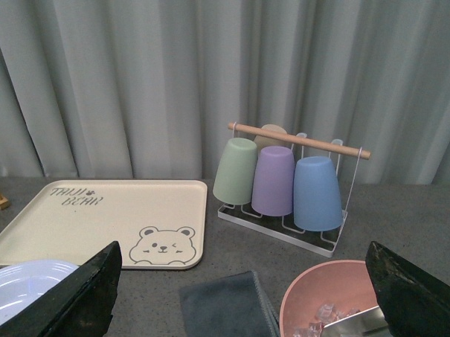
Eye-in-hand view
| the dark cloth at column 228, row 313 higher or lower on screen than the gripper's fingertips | lower |
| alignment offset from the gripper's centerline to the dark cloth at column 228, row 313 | right 1.2 cm, then down 29.1 cm |
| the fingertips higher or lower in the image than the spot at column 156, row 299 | higher |
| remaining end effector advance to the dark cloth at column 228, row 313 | 18.6 cm |
